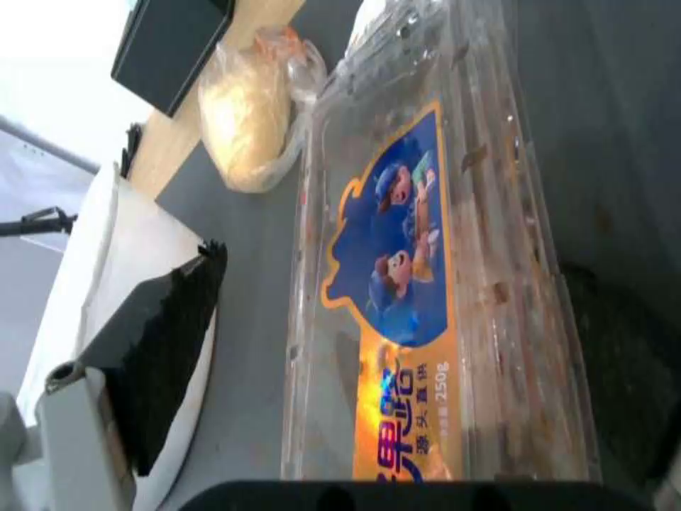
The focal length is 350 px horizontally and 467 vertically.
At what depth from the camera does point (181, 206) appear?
1.262 ft

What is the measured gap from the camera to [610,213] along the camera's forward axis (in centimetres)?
10.5

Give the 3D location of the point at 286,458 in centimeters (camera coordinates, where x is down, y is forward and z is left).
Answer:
(7.2, 16.5, 2.5)

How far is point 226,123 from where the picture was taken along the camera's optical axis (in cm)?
23.1

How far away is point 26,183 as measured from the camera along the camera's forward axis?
0.81 metres

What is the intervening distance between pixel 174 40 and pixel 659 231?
1.776ft

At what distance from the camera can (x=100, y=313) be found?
19.6cm

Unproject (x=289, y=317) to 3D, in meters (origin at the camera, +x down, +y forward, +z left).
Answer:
(0.025, 0.194, 0.028)

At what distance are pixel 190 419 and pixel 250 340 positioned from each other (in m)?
0.06

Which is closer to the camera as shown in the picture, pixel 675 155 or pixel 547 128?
pixel 675 155

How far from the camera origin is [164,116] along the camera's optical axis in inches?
24.07

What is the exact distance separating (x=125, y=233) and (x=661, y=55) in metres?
0.28

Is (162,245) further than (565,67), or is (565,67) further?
(162,245)

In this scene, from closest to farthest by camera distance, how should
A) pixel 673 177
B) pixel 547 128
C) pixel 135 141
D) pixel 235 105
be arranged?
pixel 673 177 → pixel 547 128 → pixel 235 105 → pixel 135 141

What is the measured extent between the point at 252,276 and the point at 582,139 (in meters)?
0.19

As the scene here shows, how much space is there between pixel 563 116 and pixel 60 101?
911 mm

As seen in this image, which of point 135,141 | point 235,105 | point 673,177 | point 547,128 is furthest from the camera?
point 135,141

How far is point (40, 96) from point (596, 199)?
37.26 inches

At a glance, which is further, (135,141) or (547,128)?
(135,141)

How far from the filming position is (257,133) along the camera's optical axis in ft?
0.76

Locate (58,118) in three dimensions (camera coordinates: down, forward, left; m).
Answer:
(-0.229, 0.750, 0.618)

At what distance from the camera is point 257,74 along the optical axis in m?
0.22

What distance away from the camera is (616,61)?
113mm
